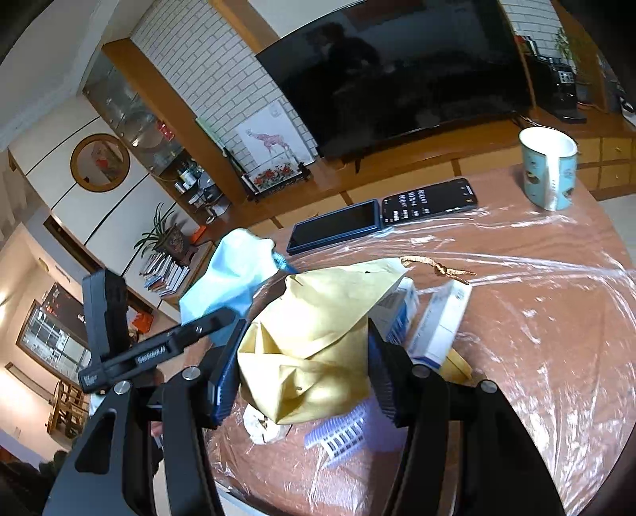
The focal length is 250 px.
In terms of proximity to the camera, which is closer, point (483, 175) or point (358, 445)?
point (358, 445)

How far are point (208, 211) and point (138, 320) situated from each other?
6.190 ft

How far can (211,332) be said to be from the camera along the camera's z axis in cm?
20.2

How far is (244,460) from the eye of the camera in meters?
0.210

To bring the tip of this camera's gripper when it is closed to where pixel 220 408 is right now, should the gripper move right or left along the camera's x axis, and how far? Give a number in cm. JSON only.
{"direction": "left", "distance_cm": 2.8}

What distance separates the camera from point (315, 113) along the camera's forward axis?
1.032 meters

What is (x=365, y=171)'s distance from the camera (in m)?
1.117

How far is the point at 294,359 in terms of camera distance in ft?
0.290

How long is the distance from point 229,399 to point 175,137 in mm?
1871

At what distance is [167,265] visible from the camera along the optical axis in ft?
4.890

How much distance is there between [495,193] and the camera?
0.252 m

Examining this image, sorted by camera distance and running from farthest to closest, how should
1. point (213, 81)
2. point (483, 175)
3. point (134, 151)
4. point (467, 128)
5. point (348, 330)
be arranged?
point (134, 151) > point (213, 81) > point (467, 128) > point (483, 175) > point (348, 330)

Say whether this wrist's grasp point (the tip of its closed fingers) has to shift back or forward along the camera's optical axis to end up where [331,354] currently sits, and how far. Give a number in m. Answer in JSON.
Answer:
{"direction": "back", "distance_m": 0.035}

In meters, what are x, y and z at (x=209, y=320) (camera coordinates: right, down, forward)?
(-0.086, 0.047, 0.203)

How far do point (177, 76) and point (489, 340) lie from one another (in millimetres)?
2156

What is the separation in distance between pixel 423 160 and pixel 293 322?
1111 millimetres

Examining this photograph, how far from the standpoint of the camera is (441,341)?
0.158m

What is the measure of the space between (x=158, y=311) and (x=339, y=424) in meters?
1.876

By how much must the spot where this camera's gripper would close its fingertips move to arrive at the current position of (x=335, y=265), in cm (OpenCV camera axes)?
(4.0, -4.0, 21.3)

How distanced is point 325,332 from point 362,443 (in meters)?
0.154

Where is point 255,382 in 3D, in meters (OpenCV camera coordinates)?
(-0.020, 0.045, 0.087)

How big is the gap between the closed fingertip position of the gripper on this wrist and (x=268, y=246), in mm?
131

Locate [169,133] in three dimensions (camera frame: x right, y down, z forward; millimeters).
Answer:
(-1005, -986, 1395)

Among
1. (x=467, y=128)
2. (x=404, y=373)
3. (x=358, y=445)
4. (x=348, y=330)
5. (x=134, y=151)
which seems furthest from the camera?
(x=134, y=151)

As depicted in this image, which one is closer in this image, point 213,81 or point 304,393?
point 304,393

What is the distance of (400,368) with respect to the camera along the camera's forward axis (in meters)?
0.075

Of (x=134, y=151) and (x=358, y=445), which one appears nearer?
(x=358, y=445)
